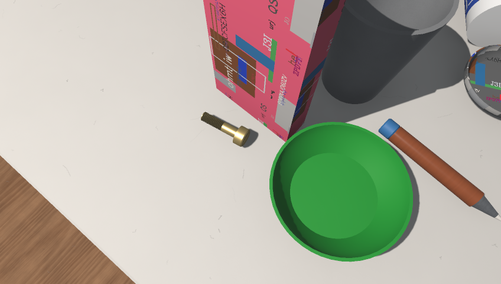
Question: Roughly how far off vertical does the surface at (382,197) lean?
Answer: 41 degrees

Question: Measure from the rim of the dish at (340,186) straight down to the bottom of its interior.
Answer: 2.1 cm

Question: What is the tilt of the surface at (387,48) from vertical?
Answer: 7 degrees

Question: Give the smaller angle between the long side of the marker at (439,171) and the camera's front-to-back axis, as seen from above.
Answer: 45 degrees

